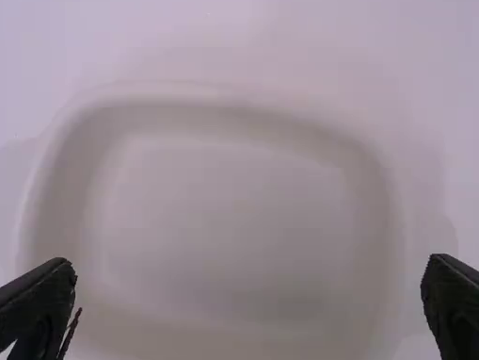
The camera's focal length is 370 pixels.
The empty dish at x=228, y=213 sits 4.9 inches from the gripper's fingertips.
